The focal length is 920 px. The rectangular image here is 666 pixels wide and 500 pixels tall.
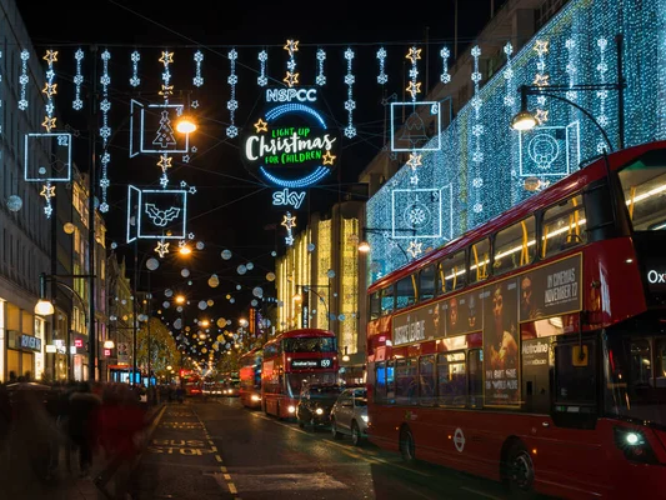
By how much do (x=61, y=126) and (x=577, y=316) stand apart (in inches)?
1779

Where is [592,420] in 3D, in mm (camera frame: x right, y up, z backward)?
(3162, -2075, -11240)

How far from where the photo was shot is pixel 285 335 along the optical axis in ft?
137

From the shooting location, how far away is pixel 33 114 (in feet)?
146

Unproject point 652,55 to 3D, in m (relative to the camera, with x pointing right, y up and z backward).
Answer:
(8.06, 4.90, -23.30)

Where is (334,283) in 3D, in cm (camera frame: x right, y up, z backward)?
(11, -283, -7869)

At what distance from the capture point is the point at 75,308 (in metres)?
62.8

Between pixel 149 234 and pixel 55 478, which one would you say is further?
pixel 149 234

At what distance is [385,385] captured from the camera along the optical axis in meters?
21.7

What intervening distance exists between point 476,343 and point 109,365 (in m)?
64.8

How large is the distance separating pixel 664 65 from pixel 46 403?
1669 centimetres

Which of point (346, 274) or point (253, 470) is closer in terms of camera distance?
point (253, 470)

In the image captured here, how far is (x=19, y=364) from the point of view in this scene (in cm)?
4115

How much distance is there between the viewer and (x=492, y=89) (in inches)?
1371

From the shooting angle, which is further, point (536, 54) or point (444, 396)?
point (536, 54)

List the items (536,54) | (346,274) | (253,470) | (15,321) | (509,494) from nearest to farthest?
(509,494) < (253,470) < (536,54) < (15,321) < (346,274)

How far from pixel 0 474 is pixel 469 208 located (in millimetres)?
23719

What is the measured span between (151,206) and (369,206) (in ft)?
131

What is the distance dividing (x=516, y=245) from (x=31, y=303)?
33.6 metres

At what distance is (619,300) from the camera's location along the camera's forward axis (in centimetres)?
1066

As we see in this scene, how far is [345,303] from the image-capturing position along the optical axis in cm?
7452

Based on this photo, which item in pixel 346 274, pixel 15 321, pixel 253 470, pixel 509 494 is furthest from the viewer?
pixel 346 274

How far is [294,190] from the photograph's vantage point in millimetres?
23849
